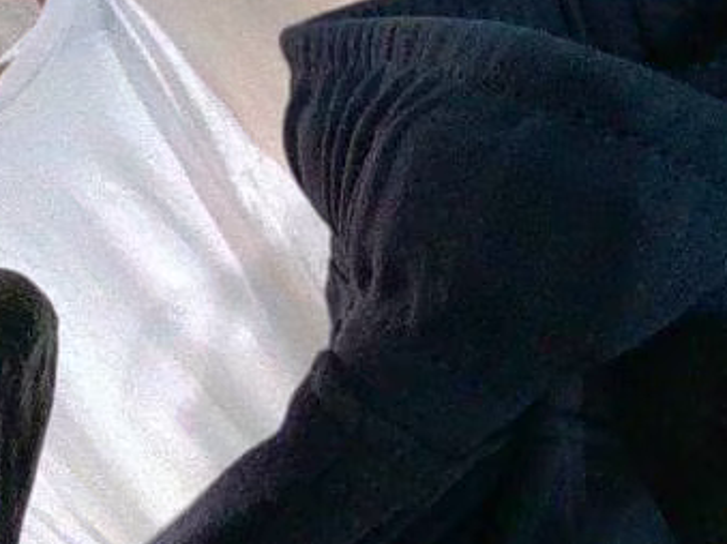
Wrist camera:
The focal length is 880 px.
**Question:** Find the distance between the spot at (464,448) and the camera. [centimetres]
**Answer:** The camera is separated from the spot at (464,448) by 8.7 centimetres.

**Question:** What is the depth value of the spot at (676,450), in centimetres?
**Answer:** In camera coordinates, the spot at (676,450) has a depth of 9.6 centimetres.

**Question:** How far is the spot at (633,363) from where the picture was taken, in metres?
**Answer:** Looking through the camera, the spot at (633,363) is about 0.104 metres away.

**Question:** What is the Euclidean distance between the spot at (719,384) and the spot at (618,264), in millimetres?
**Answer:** The actual distance between the spot at (719,384) and the spot at (618,264) is close to 16 millimetres.

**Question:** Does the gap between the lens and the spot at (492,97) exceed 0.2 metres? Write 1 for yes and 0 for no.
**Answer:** 0

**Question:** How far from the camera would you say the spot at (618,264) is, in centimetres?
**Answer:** The distance between the lens and the spot at (618,264) is 8.4 centimetres.

